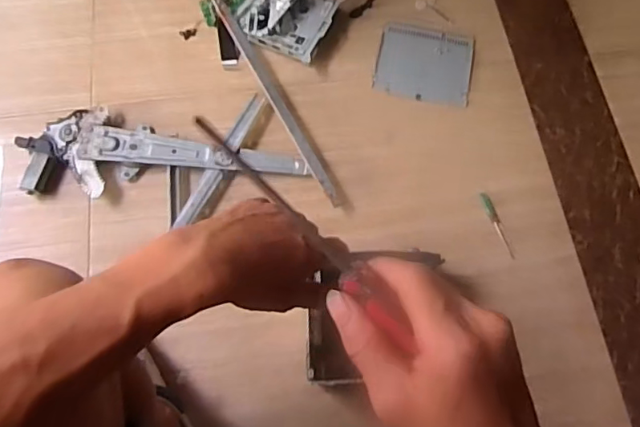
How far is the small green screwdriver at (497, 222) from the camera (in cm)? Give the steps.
Edge pixels: (483, 193), (511, 258)
Physical size across the view ≈ 11.9 cm
Size in the image = √((511 − 483)² + (258 − 193)²) = 71 px
Focal length ≈ 530 px
Depth = focal length × physical size / size in the image = 530 × 11.9 / 71 = 88.8 cm
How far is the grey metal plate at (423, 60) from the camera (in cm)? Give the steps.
Edge pixels: (376, 56), (471, 72)
Physical size across the view ≈ 18.3 cm
Size in the image = √((471 − 376)² + (72 − 56)²) = 96 px
Depth = focal length × physical size / size in the image = 530 × 18.3 / 96 = 101.0 cm
